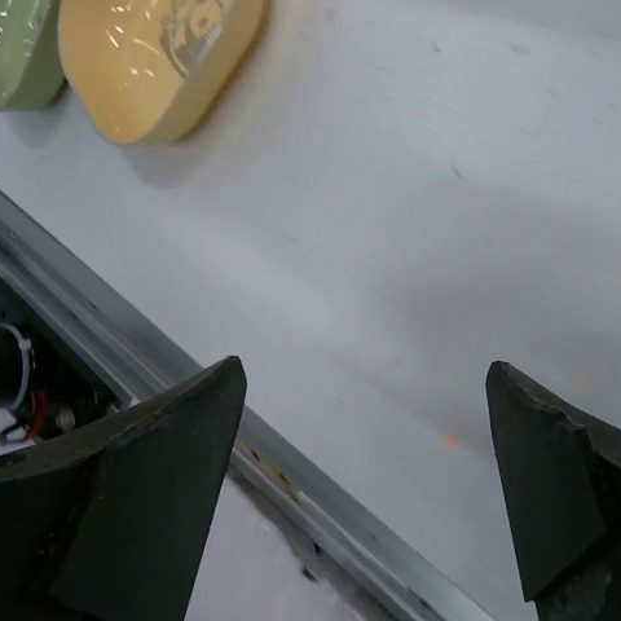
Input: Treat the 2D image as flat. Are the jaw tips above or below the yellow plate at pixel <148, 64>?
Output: Below
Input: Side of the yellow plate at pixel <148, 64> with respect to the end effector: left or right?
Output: Left
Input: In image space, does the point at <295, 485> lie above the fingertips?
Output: No
